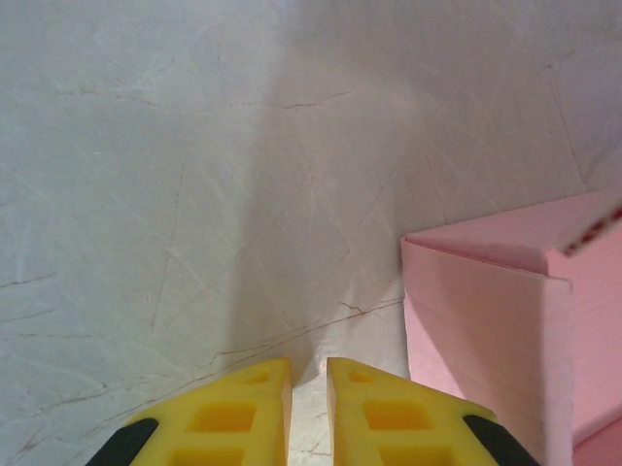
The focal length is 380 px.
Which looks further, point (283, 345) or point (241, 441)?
point (283, 345)

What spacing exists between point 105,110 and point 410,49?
0.230 feet

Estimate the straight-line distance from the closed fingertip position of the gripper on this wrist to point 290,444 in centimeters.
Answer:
2.0

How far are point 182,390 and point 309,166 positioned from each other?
0.058 metres

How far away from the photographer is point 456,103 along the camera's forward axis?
0.330ft

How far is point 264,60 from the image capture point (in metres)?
0.079

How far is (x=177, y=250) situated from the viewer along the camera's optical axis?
3.09 inches

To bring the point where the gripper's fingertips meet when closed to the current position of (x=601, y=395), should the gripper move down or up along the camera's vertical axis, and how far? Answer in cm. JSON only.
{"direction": "down", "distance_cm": 2.6}

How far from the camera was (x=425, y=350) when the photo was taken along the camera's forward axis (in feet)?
0.325

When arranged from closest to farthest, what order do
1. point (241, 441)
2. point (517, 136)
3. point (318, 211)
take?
point (241, 441) < point (318, 211) < point (517, 136)

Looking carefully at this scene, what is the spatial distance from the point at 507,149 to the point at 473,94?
21 mm

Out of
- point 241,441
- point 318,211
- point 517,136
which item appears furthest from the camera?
point 517,136

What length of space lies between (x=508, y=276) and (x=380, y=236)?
0.035m

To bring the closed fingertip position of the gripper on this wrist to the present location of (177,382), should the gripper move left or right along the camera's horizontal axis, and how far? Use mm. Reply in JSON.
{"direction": "left", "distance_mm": 29}

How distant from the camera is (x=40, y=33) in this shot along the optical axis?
6.4 cm

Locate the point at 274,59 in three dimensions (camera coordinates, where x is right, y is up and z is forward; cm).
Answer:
(-0.6, 3.7, 8.0)

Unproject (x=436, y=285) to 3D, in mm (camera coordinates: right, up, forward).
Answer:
(31, -12, 89)

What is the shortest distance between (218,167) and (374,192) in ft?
0.128

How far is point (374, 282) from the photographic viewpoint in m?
0.100

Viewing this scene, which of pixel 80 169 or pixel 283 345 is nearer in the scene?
pixel 80 169

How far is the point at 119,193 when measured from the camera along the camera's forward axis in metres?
0.072

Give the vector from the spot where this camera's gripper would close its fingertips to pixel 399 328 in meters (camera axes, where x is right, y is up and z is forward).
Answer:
(0.025, 0.009, 0.013)

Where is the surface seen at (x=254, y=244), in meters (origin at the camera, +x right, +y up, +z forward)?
(-0.011, -0.002, 0.085)

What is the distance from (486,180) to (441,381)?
57 millimetres

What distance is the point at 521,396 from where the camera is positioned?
0.237 feet

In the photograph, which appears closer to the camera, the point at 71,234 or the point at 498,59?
the point at 71,234

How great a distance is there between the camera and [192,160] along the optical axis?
0.252 feet
